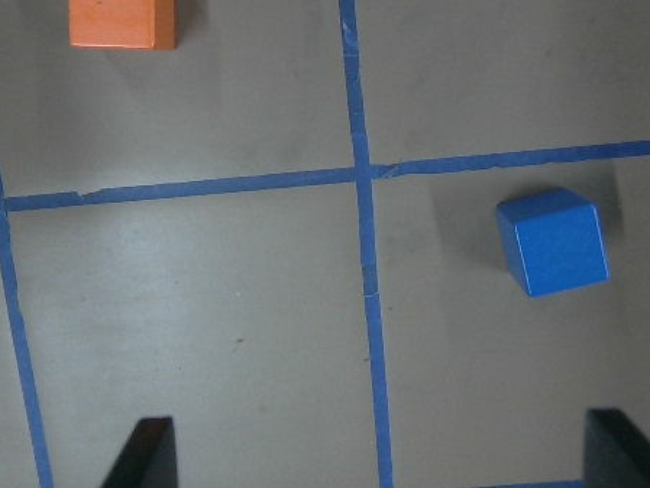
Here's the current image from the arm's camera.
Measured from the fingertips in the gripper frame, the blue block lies twelve centimetres right, one centimetre up and twenty-four centimetres forward.
